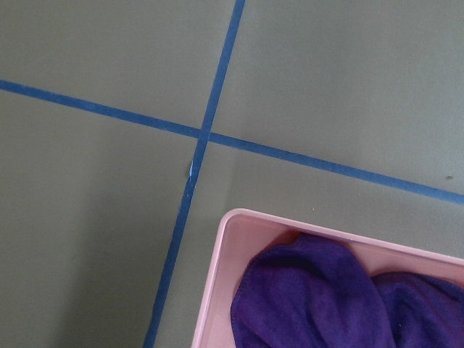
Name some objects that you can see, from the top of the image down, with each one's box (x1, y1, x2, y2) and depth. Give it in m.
1. pink plastic bin: [191, 209, 464, 348]; 0.341 m
2. purple cloth: [231, 234, 395, 348]; 0.318 m
3. purple cloth: [373, 273, 464, 348]; 0.322 m

